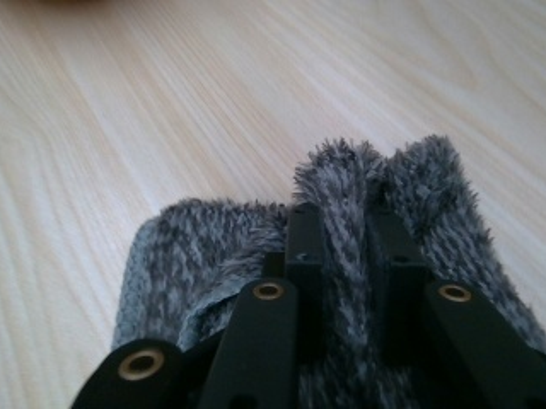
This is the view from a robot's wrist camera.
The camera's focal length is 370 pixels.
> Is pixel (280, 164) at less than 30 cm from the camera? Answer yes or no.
yes
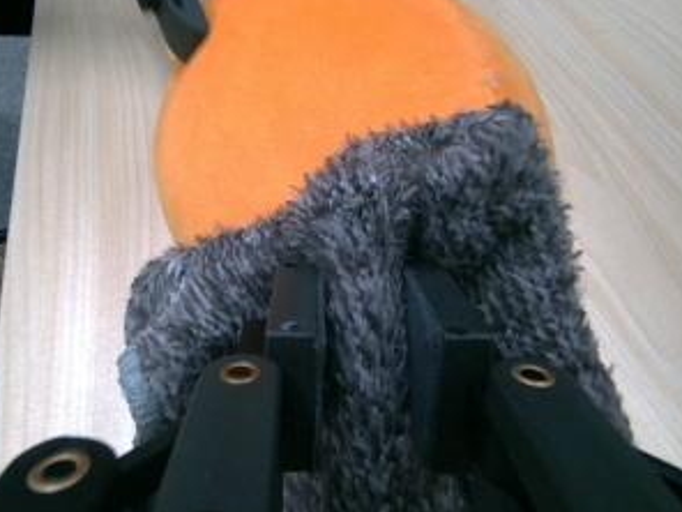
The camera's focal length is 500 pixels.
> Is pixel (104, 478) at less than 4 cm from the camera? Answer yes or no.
no
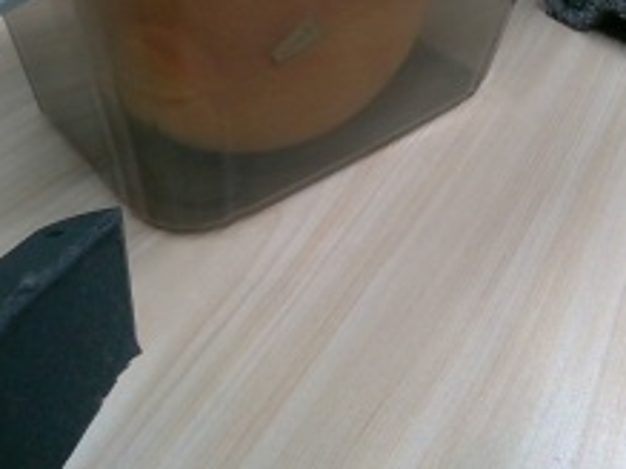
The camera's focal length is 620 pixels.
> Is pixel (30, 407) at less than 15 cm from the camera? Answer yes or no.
yes
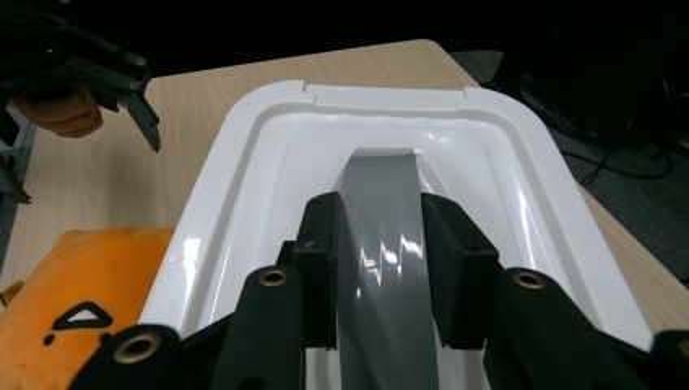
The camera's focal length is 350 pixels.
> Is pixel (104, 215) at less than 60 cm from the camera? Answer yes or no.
yes
